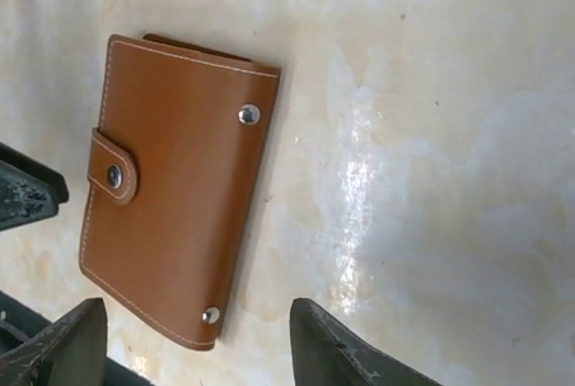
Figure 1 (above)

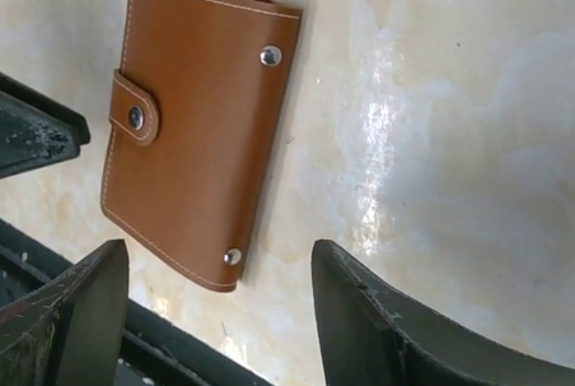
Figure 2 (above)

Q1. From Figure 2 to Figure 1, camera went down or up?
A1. up

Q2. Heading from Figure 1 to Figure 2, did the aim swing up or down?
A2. down

